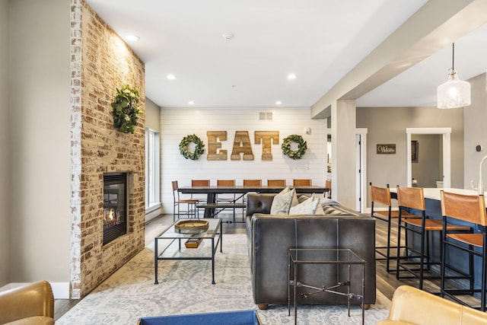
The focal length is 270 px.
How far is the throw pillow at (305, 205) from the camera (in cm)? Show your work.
Edges: (289, 214), (319, 199)
Physical size ≈ 32.6 cm
Size in the image = sqrt((319 - 289)^2 + (214 - 199)^2) = 34 px
Distance = focal length * physical size / size in the image = 270 * 32.6 / 34 = 258.9 cm
